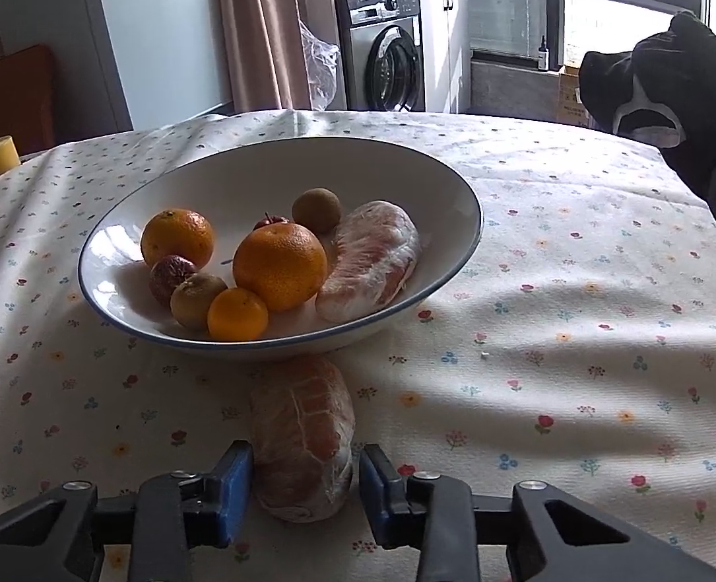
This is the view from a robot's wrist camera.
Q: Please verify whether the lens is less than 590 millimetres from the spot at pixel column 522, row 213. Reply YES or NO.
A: YES
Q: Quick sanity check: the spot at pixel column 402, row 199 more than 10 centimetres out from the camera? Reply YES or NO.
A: YES
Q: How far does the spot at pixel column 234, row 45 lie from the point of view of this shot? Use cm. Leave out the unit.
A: 112.5
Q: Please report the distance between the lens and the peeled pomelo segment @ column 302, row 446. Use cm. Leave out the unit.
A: 12.9
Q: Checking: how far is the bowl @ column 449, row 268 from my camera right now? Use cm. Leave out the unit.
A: 19.7
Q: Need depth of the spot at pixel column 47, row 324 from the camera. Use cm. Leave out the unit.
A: 24.3
